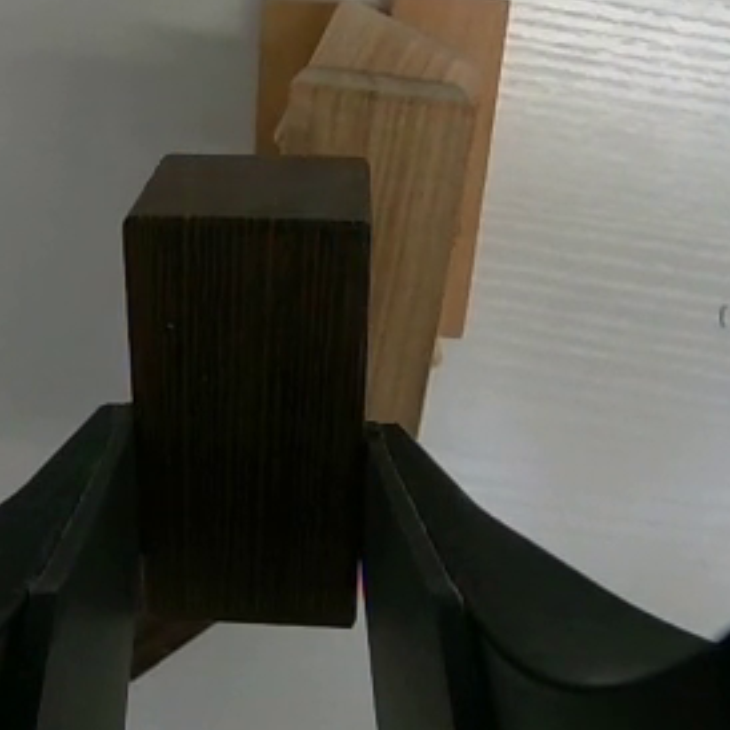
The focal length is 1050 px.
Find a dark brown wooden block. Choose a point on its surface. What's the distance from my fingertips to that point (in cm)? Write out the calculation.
Where the fingertips would meet: pixel (244, 437), depth ≈ 14.9 cm
Dark brown wooden block: pixel (249, 246), depth ≈ 12.6 cm
Ahead = object depth - fingertip depth = 12.6 - 14.9 = -2.3 cm
Right of the fingertips ≈ 0.1 cm
Down from the fingertips ≈ -2.6 cm
Distance = sqrt(ahead^2 + right^2 + down^2) = sqrt((-2.3)^2 + 0.1^2 + (-2.6)^2) = 3.5 cm
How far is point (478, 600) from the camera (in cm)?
8.0
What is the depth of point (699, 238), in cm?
23.9
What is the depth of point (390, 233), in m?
0.172
